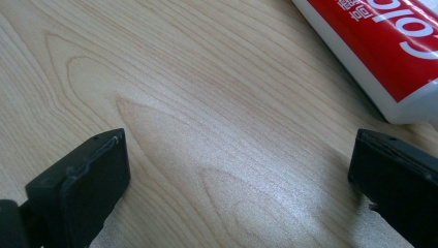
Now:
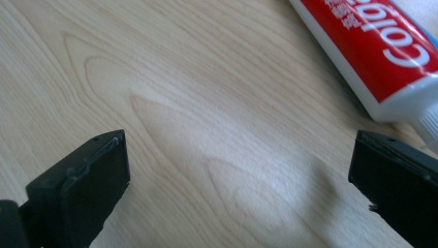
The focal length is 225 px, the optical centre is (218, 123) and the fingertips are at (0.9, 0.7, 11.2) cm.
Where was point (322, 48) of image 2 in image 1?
[327, 45]
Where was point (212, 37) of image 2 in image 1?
[207, 35]
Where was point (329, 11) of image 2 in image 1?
[335, 3]
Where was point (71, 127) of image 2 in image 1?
[48, 134]
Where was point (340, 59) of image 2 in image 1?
[348, 55]
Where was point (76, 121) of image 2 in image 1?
[54, 127]
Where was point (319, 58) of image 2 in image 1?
[324, 56]
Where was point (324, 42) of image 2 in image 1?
[330, 38]
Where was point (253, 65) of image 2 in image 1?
[252, 64]
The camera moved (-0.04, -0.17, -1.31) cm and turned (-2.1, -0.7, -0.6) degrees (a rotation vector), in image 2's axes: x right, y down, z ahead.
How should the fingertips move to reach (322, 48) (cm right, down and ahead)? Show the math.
Match in image 1: (327, 45)
Lens distortion: small
Corrected for the turn = (327, 45) rotated by (2.1, 0.7, 0.6) degrees = (333, 36)
Disparity in y = 36 - 48 = -12 px
Pixels from centre = 36 - 123 = -87 px
Depth = (focal length × move down - pixels from centre × move ahead) / disparity = (225 × (-0.17) - (-87) × (-1.31)) / (-12) = (-38.25 - 113.97) / (-12) = -152.22 / (-12) = 12.7 cm
Right of the camera = (x - centre x) × depth / focal length = (322 - 218) × 12.7 / 225 = 5.9 cm
Down from the camera = (y - centre y) × depth / focal length = (48 - 123) × 12.7 / 225 = -4.2 cm
Offset = (right, down, depth) - fingertips = (5.9, -4.2, 12.7) - (0.9, 0.7, 11.2) = (5.0, -4.9, 1.5) cm
Between the fingers? no
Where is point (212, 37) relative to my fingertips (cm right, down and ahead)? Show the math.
Match in image 1: (207, 35)
Lens distortion: small
Corrected for the turn = (207, 35) rotated by (2.1, 0.7, 0.6) degrees = (211, 25)
Disparity in y = 25 - 37 = -12 px
Pixels from centre = 25 - 123 = -98 px
Depth = (focal length × move down - pixels from centre × move ahead) / disparity = (225 × (-0.17) - (-98) × (-1.31)) / (-12) = (-38.25 - 128.38) / (-12) = -166.63 / (-12) = 13.9 cm
Right of the camera = (x - centre x) × depth / focal length = (212 - 218) × 13.9 / 225 = -0.4 cm
Down from the camera = (y - centre y) × depth / focal length = (37 - 123) × 13.9 / 225 = -5.3 cm
Offset = (right, down, depth) - fingertips = (-0.4, -5.3, 13.9) - (0.9, 0.7, 11.2) = (-1.3, -6.0, 2.7) cm
Between the fingers? no
